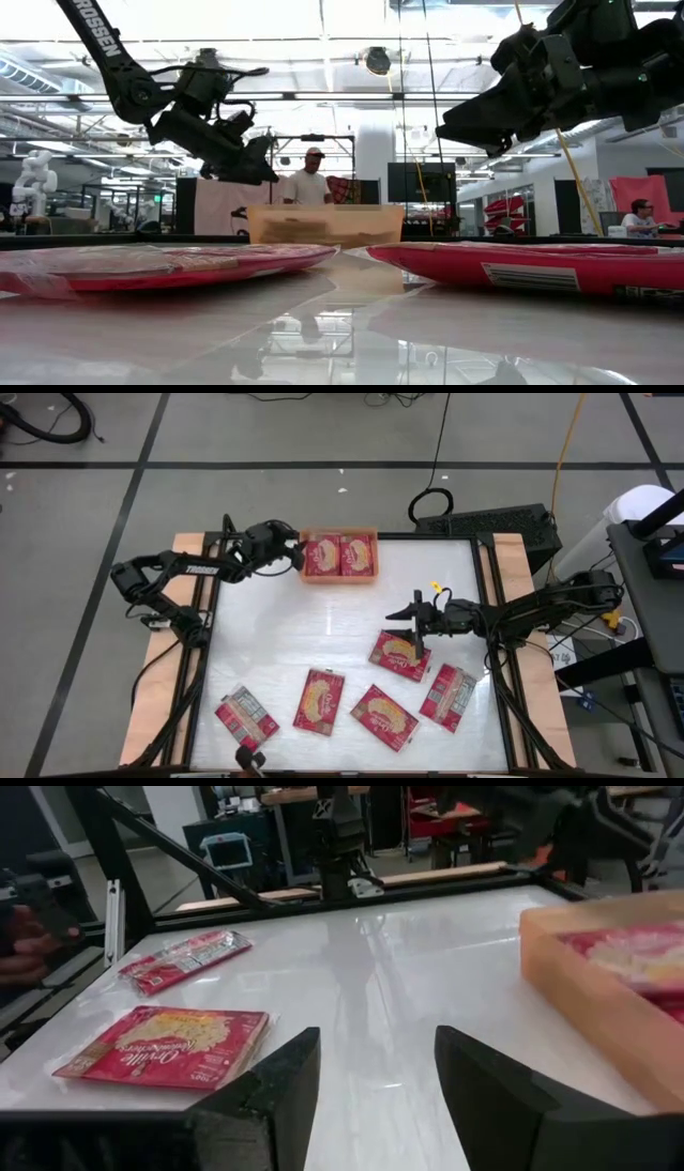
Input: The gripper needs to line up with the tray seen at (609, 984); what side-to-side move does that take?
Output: right: 180 millimeters
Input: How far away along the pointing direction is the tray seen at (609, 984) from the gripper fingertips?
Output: ~134 millimeters
